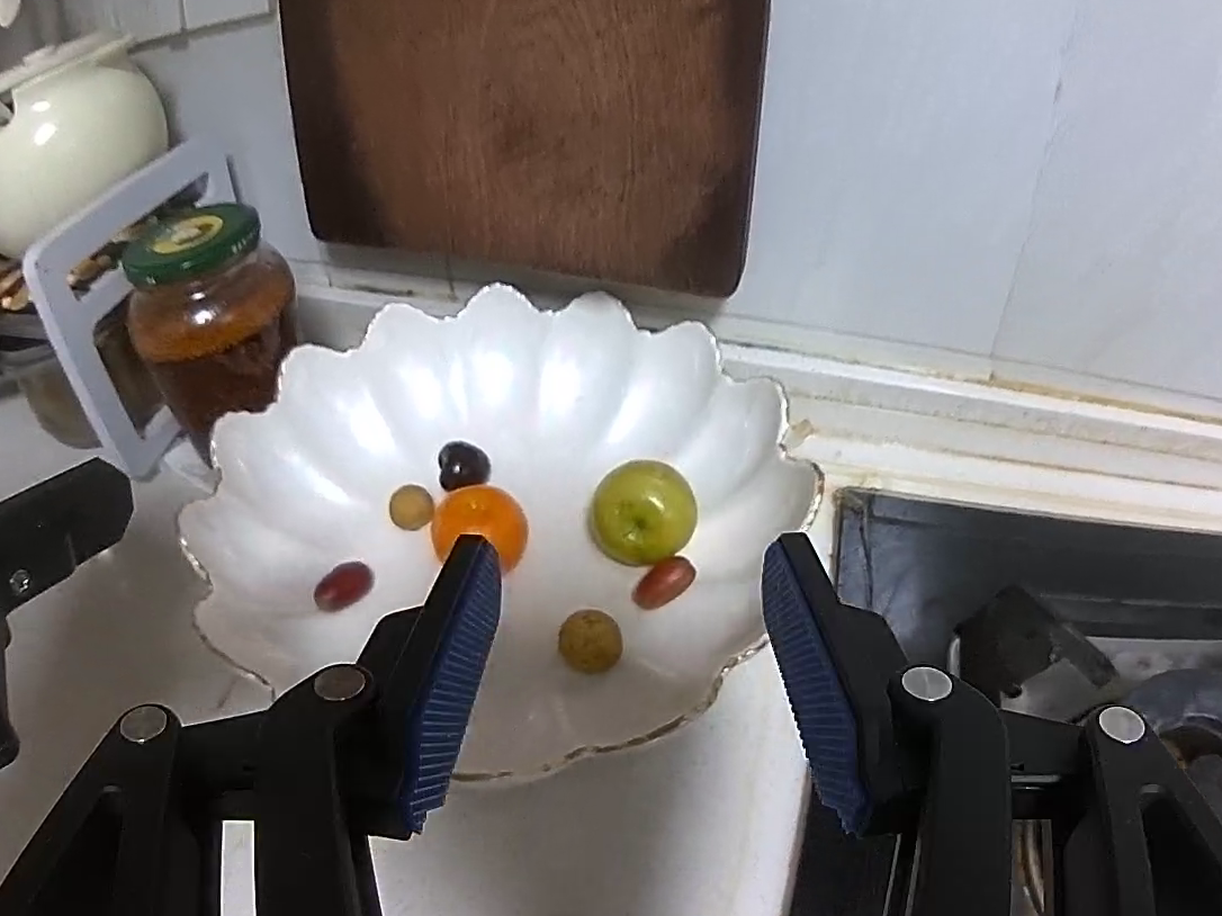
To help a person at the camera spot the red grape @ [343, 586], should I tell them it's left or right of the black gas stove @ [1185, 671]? left
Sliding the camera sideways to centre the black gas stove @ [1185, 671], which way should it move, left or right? right
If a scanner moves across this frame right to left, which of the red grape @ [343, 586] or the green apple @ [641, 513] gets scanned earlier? the green apple
